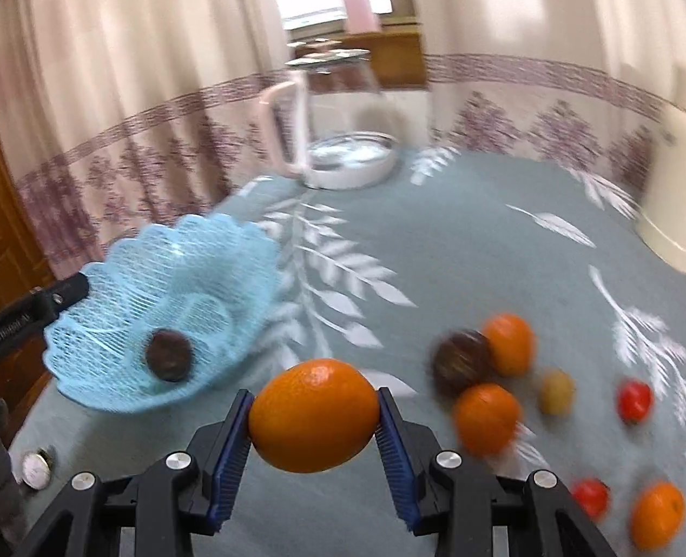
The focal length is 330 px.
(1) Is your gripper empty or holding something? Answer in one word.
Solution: Holding
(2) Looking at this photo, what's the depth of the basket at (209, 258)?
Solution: 314 millimetres.
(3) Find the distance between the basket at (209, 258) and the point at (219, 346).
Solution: Straight line: 104 millimetres.
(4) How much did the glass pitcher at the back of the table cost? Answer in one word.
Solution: Unknown
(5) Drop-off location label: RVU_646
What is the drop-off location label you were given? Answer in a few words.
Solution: RVU_646
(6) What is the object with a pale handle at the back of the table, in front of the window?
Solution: It is a clear pitcher with a lid and a pale base.
